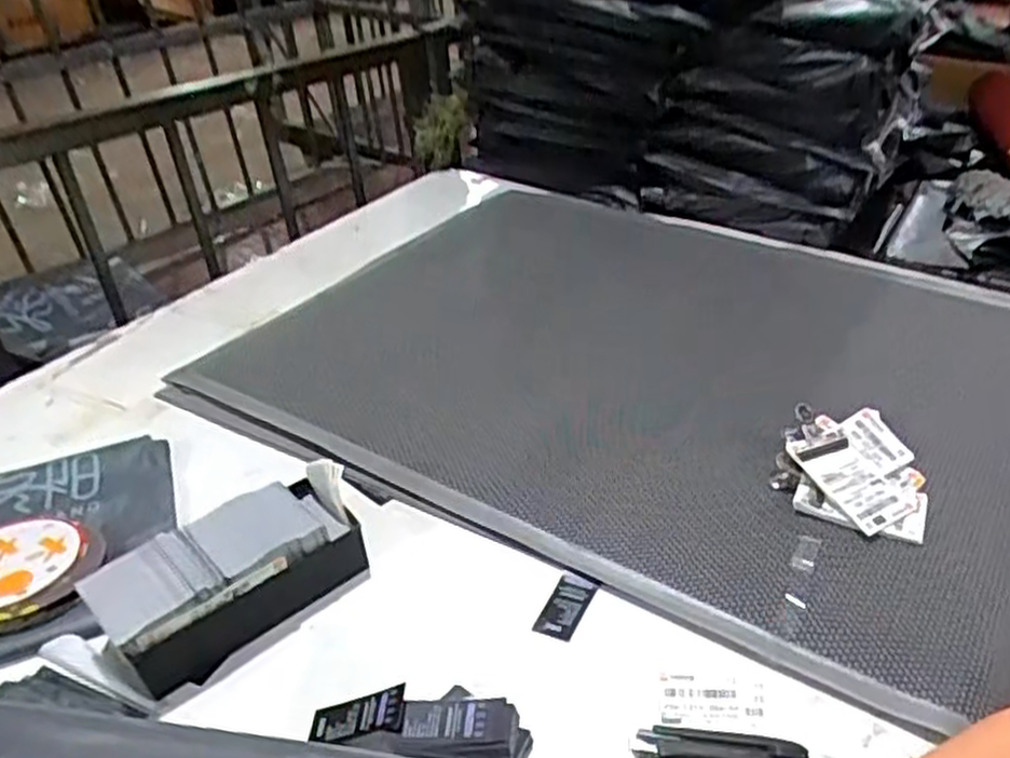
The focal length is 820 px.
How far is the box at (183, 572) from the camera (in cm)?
74.6
